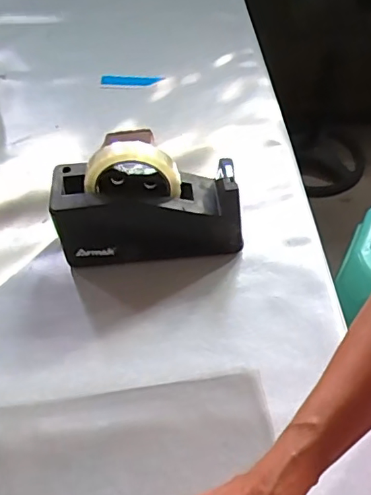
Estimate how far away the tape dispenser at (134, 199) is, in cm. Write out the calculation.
Edges: (49, 201), (240, 201)
Real size: about 21.4 cm
Size in the image = 240 - 49 = 191 px
Focal length: about 510 px
Depth = focal length * real size / size in the image = 510 * 21.4 / 191 = 57.1 cm
